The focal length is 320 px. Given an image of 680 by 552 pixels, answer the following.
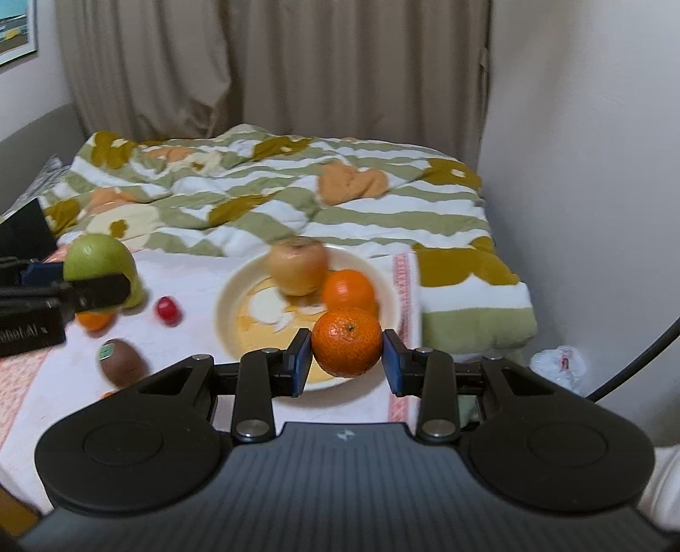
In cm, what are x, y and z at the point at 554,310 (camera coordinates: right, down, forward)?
(53.6, 11.8, 68.4)

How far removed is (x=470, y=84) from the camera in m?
1.08

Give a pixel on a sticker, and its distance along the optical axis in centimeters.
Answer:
(107, 352), 25.4 centimeters

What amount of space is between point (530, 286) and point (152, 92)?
1.73m

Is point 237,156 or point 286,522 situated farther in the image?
point 237,156

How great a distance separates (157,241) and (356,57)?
3.414 ft

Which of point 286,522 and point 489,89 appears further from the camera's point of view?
point 489,89

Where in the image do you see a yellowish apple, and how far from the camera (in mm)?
(298, 266), 336 mm

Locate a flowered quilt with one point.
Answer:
(276, 191)

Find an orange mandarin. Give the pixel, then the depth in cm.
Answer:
(347, 342), 13.0 cm

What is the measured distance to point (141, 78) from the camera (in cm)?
108.5

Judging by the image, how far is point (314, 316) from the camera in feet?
1.15

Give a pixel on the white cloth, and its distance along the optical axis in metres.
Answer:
[191, 272], 0.410 metres

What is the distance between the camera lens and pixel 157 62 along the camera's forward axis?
3.417 feet

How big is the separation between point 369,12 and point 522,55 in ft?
2.09

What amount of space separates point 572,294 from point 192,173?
1.17 meters

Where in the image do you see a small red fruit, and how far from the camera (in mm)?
[168,309], 332 mm

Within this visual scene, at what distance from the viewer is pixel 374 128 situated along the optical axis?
1.36 metres

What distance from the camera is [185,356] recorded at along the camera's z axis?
30.9cm

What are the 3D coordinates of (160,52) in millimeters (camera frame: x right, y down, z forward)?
(-831, -956, 1012)

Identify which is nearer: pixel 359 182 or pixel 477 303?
pixel 477 303

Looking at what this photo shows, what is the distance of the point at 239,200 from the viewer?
33.46 inches

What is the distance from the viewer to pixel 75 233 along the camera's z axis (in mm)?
754
